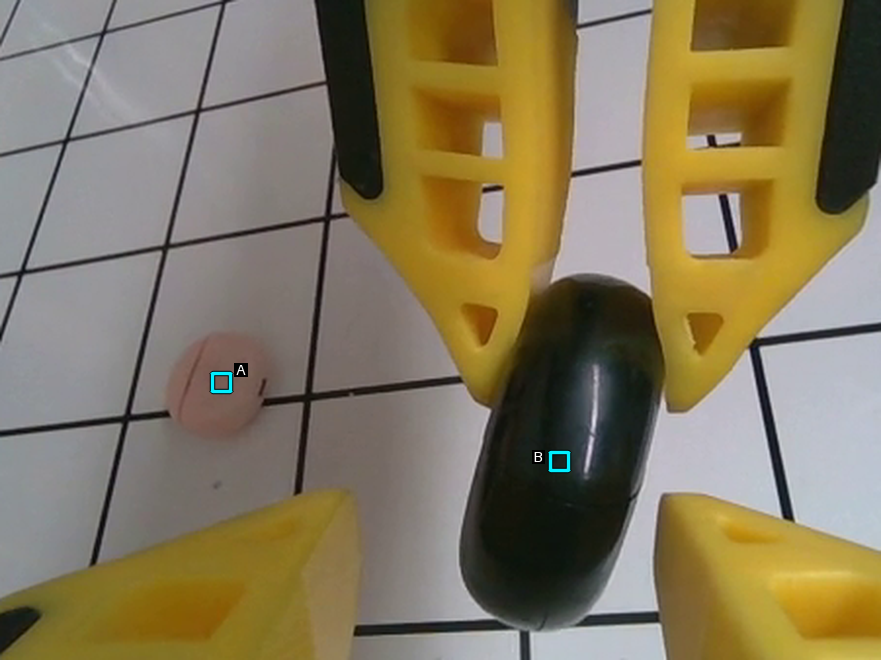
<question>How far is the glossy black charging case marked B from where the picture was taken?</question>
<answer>It's roughly 9.2 centimeters from the lens.</answer>
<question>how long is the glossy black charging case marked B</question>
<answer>4.7 centimeters.</answer>
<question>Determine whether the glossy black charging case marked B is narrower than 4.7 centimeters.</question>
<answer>Yes.</answer>
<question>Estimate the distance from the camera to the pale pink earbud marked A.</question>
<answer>35.5 centimeters.</answer>
